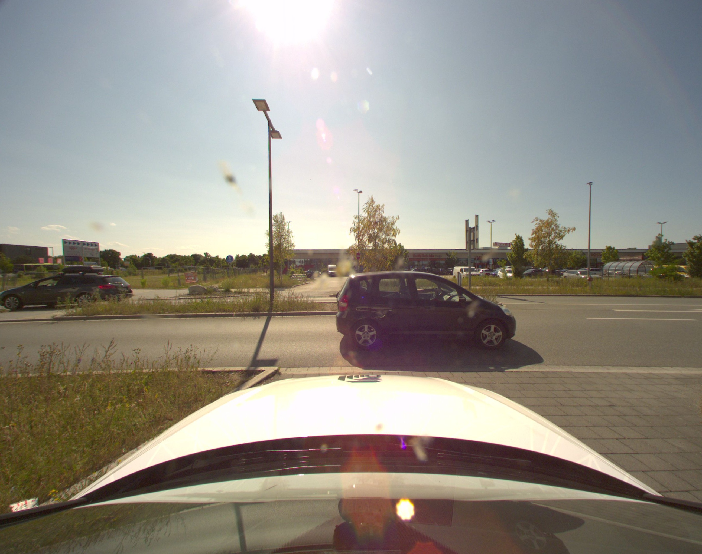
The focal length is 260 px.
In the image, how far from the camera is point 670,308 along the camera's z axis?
9.72 metres

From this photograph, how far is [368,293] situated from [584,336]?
16.7ft

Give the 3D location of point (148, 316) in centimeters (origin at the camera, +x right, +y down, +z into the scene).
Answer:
(-677, 132, 857)

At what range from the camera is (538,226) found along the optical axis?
23463 mm

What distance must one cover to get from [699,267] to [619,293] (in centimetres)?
2156

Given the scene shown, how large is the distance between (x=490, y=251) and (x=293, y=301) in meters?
69.0

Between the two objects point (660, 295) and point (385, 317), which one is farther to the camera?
point (660, 295)

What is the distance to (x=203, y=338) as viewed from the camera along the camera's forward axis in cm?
609

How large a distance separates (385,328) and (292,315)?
435cm

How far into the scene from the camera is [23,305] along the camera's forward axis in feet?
37.2

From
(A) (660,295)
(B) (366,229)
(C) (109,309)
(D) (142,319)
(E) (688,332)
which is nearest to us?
(E) (688,332)

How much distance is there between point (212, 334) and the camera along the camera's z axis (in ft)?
21.2

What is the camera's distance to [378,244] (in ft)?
73.9

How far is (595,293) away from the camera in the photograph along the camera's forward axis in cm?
1485

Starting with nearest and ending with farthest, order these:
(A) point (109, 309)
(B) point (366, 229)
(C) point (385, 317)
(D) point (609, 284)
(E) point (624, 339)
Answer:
(C) point (385, 317) < (E) point (624, 339) < (A) point (109, 309) < (D) point (609, 284) < (B) point (366, 229)

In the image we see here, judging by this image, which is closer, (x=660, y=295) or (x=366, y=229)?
(x=660, y=295)

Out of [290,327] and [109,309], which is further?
[109,309]

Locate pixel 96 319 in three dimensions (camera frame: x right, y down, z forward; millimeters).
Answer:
(-8372, 1398, 8487)

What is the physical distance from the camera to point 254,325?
7360mm

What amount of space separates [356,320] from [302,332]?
200 cm

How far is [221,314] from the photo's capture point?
865cm

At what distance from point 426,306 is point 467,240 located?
14.1 meters

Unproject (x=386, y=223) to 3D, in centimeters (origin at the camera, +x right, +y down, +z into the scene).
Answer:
(280, -468, 2401)
